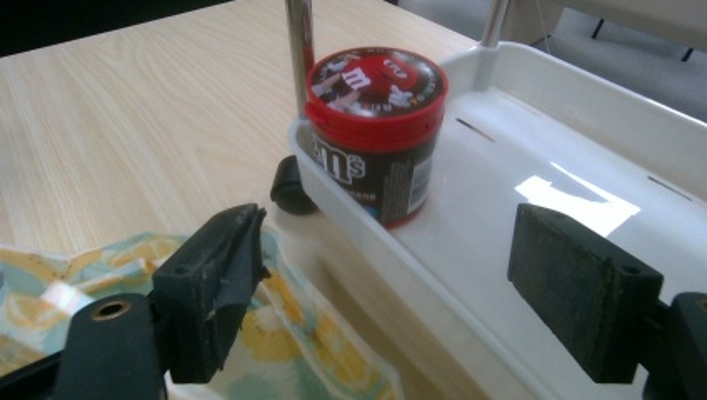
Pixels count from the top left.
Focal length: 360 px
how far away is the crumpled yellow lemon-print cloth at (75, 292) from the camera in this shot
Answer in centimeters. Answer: 12.9 cm
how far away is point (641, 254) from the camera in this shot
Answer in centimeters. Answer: 20.0 cm
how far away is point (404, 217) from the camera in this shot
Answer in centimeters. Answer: 19.6 cm
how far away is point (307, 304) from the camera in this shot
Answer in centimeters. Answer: 17.6 cm
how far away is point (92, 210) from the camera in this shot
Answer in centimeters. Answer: 25.8 cm
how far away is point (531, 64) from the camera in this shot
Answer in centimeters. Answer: 27.6 cm
